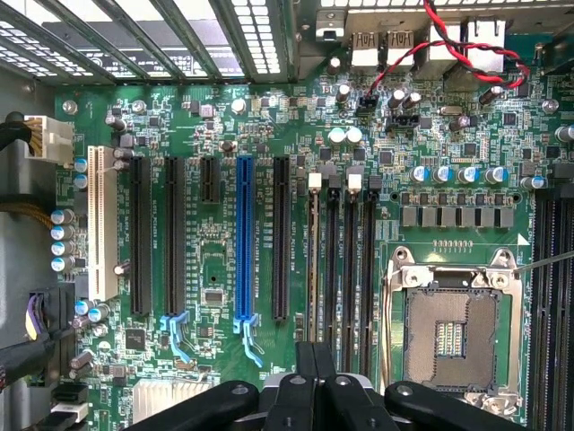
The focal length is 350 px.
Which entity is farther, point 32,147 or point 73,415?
point 73,415

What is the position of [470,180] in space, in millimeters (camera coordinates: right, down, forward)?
(99, -21, 189)

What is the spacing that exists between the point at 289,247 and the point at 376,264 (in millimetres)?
51

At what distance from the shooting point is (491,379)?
0.651 feet

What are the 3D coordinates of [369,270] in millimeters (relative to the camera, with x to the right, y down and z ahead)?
(48, 29, 201)

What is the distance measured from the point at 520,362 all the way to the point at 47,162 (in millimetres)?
297

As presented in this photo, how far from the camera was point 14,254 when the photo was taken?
19.0 cm

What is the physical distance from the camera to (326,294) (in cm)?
20.3

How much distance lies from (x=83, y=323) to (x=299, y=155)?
0.158m

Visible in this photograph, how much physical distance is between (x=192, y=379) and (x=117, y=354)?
4.8 cm

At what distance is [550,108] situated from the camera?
0.193 meters

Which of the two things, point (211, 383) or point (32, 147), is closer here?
point (32, 147)

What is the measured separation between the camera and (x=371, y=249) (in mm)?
200

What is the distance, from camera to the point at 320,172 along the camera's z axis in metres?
0.200

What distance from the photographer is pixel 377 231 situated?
20.1 centimetres

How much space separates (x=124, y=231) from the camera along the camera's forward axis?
0.209 m

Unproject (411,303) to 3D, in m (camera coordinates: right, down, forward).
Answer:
(0.071, 0.047, 0.200)

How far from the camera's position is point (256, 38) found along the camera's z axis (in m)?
0.149

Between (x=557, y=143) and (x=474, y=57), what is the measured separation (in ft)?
0.247

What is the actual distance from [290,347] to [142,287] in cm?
9.2
